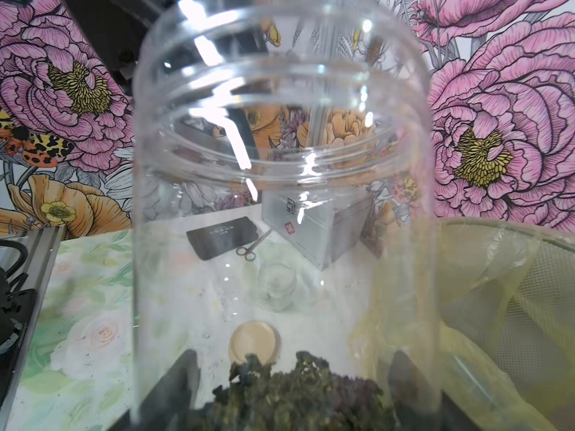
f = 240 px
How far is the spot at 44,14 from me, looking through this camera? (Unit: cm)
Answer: Somewhere near 44.8 centimetres.
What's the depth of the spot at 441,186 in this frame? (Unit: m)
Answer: Estimated at 0.494 metres.
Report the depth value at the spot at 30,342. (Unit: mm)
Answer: About 386 millimetres from the camera.
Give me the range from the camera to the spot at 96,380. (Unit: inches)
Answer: 13.8 inches, roughly.
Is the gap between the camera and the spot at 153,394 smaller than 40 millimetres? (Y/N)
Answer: N.
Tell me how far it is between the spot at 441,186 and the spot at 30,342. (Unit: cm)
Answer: roughly 77.2 centimetres
